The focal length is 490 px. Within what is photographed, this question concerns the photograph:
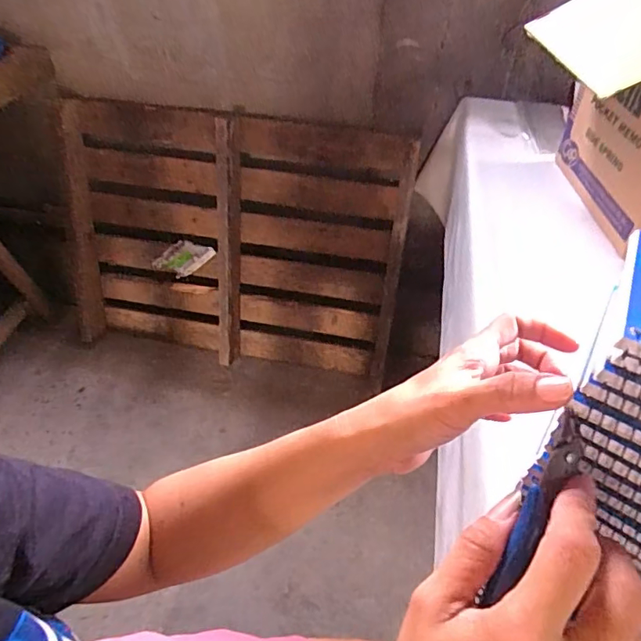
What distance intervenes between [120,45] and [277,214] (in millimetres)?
559

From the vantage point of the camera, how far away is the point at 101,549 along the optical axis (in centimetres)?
31.0

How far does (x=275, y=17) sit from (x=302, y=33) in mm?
76

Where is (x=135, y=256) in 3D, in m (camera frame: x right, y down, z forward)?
(-0.566, -0.196, 1.506)

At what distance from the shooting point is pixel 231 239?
4.649 ft

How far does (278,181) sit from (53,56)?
2.090 ft

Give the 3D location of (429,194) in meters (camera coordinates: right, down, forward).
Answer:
(0.271, -0.314, 1.220)

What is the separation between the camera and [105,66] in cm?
126.4

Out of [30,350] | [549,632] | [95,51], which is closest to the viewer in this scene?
[549,632]

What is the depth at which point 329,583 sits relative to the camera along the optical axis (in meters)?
1.10

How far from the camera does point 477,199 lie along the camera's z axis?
0.91m

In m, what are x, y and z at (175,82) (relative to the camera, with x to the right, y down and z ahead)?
(-0.374, -0.615, 1.274)

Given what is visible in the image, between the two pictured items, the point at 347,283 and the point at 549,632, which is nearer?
the point at 549,632

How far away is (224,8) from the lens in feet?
3.85

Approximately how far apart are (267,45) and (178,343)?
91.2 centimetres

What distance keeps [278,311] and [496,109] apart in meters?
0.80

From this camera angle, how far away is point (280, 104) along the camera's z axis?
1.25 meters

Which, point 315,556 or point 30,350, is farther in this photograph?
point 30,350

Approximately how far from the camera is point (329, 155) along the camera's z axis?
1273 millimetres

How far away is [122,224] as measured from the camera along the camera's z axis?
1465 millimetres

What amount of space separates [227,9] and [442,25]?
0.51 m

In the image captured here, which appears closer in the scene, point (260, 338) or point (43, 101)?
point (43, 101)

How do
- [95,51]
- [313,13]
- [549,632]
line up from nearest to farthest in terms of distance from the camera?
[549,632] → [313,13] → [95,51]
